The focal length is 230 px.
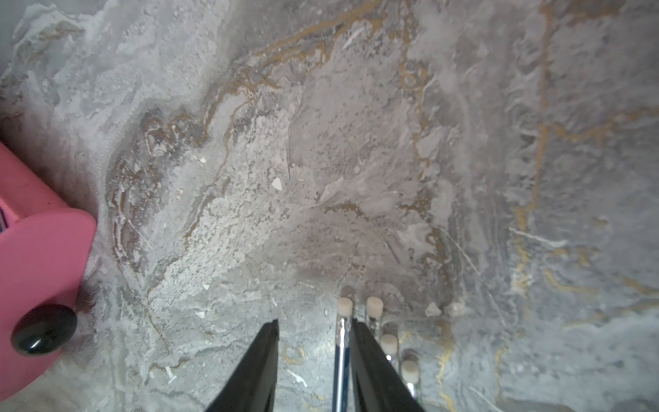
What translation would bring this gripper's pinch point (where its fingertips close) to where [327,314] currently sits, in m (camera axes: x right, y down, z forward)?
(0.005, 0.001, 0.018)

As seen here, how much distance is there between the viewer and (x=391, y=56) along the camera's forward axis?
0.089m

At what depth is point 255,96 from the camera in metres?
0.110

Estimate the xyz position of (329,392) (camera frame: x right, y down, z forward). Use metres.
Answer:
(0.007, 0.092, 0.119)

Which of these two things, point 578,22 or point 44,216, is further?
point 44,216

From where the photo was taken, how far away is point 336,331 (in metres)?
0.113

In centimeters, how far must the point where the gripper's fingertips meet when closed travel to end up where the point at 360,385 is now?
2.3

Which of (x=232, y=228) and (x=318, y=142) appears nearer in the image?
(x=318, y=142)

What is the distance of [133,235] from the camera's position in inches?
6.01

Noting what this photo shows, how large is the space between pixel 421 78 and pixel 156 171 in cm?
14.7

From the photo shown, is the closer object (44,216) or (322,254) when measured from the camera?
(322,254)

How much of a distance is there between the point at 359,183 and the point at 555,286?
0.078 meters

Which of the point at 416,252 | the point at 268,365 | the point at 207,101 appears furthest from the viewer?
the point at 207,101

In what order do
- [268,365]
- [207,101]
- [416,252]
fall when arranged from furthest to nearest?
1. [207,101]
2. [416,252]
3. [268,365]

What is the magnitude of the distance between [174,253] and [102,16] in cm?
13.7

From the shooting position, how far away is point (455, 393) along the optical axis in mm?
98

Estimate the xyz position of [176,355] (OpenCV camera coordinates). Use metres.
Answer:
(-0.094, 0.096, 0.156)

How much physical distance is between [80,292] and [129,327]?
5.6 centimetres

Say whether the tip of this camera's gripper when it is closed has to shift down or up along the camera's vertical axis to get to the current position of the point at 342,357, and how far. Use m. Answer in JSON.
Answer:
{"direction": "down", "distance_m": 0.020}

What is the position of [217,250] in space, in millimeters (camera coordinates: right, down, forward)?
(-56, 25, 131)

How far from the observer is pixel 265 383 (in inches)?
2.46

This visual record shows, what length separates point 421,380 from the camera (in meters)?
0.102

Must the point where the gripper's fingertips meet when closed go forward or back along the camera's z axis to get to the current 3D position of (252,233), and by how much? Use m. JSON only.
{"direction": "forward", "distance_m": 0.027}

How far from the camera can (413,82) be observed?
3.47 inches

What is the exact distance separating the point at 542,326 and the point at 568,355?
0.040 ft

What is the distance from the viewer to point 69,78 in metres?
0.152
